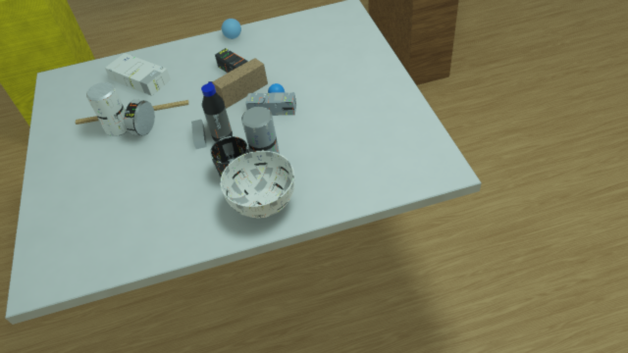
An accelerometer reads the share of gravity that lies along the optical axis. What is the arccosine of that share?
42°
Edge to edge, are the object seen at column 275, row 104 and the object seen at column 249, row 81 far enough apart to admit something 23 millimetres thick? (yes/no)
yes
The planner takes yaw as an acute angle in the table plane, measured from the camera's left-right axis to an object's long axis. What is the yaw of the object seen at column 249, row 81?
40°
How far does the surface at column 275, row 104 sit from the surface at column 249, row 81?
116 millimetres
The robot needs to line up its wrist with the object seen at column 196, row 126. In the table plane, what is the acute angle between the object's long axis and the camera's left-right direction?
77°
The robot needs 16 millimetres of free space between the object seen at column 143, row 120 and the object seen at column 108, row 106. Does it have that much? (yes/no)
yes
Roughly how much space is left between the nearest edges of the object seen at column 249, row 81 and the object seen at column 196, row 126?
76 millimetres
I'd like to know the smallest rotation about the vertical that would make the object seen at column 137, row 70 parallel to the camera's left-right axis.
33°
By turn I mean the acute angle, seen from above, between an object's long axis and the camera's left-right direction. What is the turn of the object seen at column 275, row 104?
4°
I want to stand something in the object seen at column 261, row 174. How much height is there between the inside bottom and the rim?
78 millimetres
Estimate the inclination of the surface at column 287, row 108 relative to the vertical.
0°
